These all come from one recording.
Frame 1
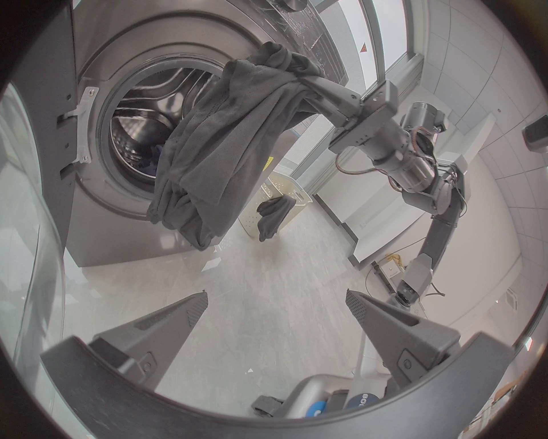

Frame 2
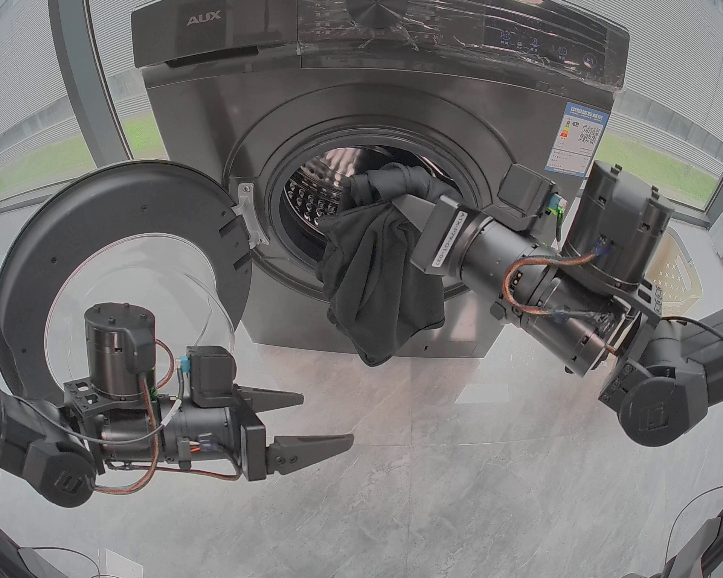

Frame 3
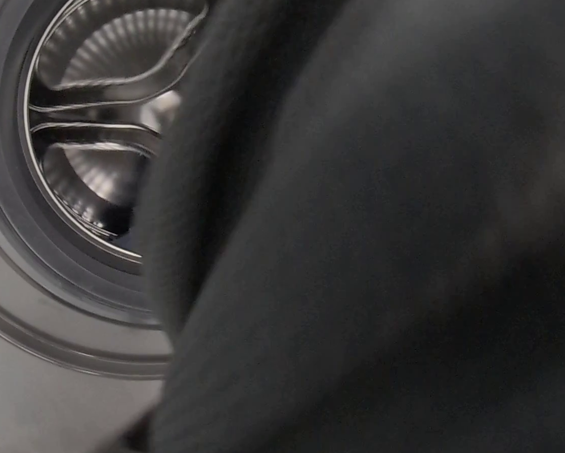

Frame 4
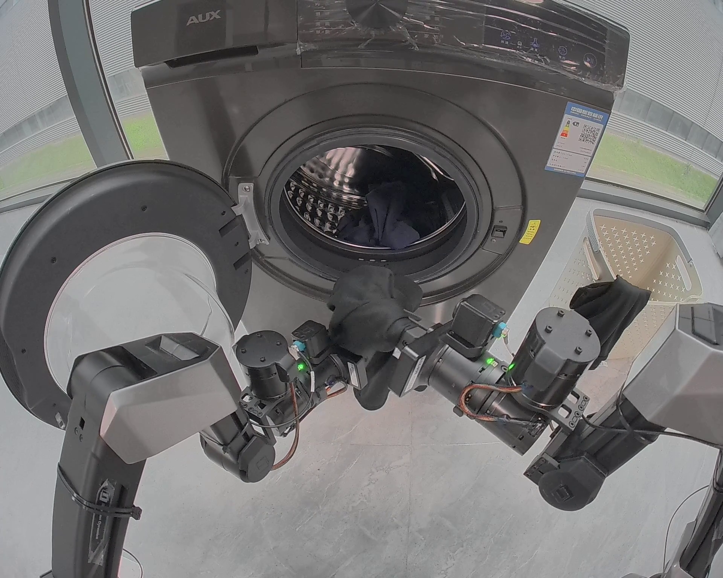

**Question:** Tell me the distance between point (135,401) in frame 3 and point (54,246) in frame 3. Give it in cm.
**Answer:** 18 centimeters

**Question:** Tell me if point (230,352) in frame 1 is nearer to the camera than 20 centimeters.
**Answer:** No

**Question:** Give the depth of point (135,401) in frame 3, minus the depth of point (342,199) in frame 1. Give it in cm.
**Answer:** -211 centimeters

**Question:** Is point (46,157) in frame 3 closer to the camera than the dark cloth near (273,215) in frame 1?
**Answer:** Yes

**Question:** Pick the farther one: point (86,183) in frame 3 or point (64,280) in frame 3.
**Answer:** Point (86,183) in frame 3

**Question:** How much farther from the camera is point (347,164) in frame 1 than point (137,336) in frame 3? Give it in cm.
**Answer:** 197 centimeters

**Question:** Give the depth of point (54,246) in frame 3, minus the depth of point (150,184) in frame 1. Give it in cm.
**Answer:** -16 centimeters

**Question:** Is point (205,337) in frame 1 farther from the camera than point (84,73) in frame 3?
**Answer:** Yes

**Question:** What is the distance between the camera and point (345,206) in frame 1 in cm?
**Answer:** 232 centimeters

